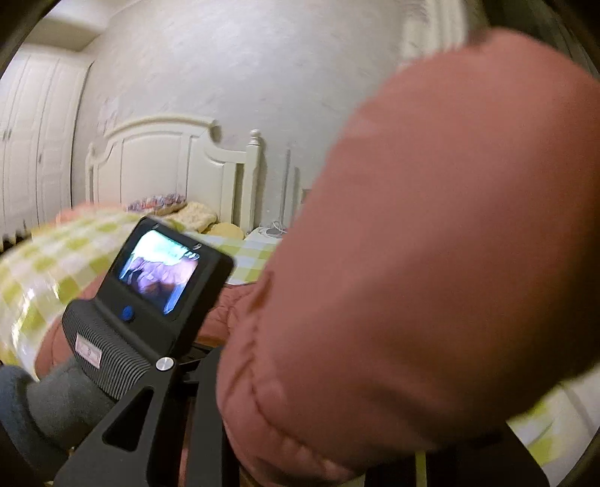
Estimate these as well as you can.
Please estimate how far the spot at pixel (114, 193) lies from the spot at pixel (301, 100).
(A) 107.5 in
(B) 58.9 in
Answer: B
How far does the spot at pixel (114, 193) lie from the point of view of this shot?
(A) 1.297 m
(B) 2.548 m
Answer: A
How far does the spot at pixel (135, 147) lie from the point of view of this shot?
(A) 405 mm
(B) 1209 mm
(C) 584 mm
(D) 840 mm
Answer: B
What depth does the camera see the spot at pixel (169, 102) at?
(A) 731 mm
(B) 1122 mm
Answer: B
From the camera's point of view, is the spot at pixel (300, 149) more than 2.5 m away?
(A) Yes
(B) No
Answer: B
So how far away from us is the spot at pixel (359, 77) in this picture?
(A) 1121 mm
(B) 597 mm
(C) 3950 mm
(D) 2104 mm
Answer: A
